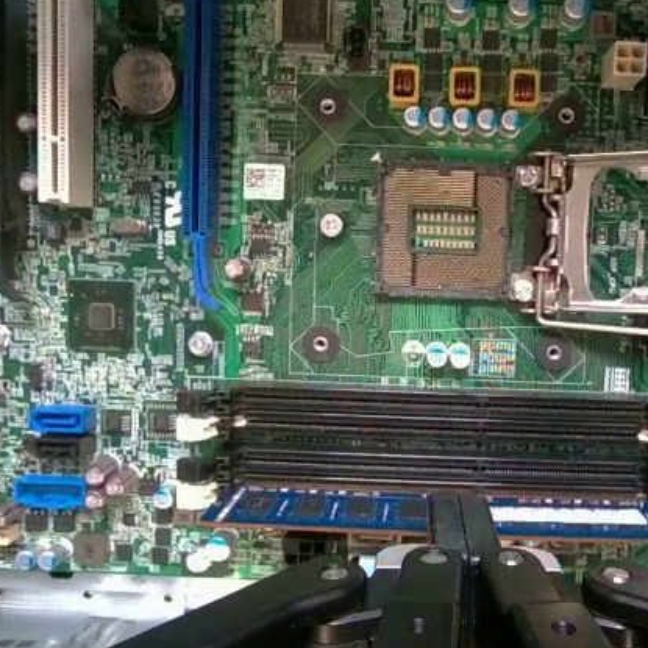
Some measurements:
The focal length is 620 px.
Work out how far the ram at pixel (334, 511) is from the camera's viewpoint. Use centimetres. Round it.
Roughly 18 centimetres from the viewpoint.
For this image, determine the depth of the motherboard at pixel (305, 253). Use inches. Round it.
Looks like 8 inches.
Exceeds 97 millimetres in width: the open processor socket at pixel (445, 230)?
No.
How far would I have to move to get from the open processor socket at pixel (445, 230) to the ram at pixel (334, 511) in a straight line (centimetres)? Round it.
approx 9 centimetres
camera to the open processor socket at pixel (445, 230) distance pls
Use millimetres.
About 194 millimetres from the camera.
